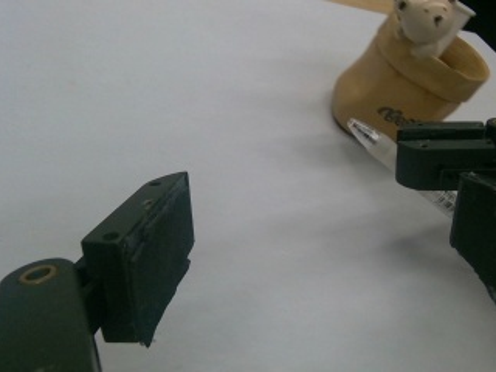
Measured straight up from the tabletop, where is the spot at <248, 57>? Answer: It's 0.0 inches up.
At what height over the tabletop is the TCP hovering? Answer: The drop is 2.5 inches.
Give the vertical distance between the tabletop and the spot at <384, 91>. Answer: Its height is 1.8 inches.
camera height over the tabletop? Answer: The camera is at 5.7 inches.
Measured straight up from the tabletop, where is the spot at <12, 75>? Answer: It's 0.0 inches up.
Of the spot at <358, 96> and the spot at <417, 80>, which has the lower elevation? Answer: The spot at <358, 96> is lower.
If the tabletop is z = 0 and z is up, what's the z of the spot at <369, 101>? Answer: It's 1.3 inches up.
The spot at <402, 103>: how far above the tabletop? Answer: Its height is 1.8 inches.
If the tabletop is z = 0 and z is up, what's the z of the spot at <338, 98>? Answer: It's 0.7 inches up.
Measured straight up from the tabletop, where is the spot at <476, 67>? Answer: Its height is 2.9 inches.
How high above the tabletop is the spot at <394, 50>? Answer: Its height is 2.7 inches.
